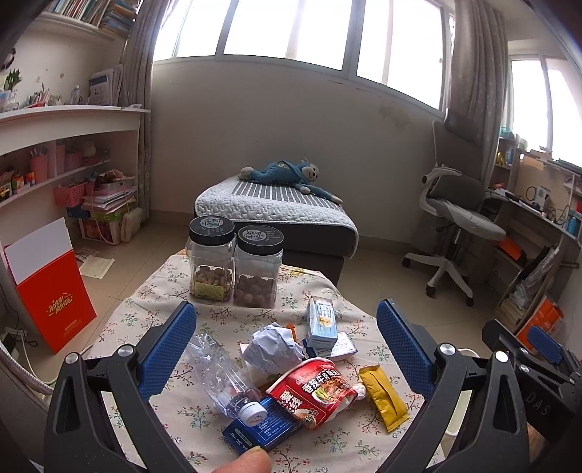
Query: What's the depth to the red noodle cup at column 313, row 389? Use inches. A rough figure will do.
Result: 10 inches
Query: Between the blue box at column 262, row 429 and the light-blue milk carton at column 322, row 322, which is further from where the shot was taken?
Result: The light-blue milk carton
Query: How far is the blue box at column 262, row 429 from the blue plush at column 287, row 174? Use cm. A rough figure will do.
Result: 95 centimetres
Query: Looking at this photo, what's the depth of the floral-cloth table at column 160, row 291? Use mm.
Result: 451 millimetres
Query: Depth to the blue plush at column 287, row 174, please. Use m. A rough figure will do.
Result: 0.99 metres
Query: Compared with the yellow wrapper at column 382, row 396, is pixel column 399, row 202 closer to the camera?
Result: Nope
